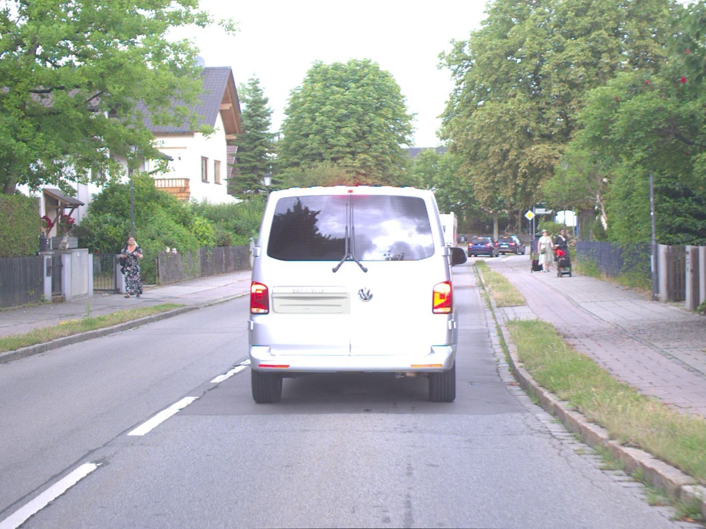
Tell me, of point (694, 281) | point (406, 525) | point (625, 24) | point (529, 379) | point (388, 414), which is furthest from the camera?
point (625, 24)

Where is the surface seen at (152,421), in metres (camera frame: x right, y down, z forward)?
(-1.68, 1.30, 12.64)

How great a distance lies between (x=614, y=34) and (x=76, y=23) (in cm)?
3543

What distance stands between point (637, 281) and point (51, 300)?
14.4 m

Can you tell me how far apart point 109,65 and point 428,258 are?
61.2ft

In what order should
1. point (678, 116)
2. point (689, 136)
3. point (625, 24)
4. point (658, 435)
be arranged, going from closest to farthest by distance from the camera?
point (658, 435)
point (678, 116)
point (689, 136)
point (625, 24)

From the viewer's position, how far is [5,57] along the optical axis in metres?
30.0

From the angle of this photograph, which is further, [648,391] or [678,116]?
[678,116]

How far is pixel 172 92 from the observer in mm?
33345

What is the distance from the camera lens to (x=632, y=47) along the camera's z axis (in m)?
63.0

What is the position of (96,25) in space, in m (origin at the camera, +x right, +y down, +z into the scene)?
(-5.33, -4.94, 31.50)

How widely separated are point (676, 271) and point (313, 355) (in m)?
18.7

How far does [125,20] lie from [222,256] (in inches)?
969

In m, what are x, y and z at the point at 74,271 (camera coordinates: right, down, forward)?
(-6.39, 0.17, 34.80)

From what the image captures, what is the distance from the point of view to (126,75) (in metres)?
30.5

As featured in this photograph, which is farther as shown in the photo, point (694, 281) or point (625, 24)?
point (625, 24)

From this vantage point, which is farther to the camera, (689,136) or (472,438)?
(689,136)

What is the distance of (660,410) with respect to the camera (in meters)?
11.7

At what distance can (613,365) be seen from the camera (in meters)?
16.2

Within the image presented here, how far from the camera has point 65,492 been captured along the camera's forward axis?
9.09 meters

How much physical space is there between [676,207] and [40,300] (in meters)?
13.5

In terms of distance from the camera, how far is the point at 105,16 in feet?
103

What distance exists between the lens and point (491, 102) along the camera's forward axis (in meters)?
66.2
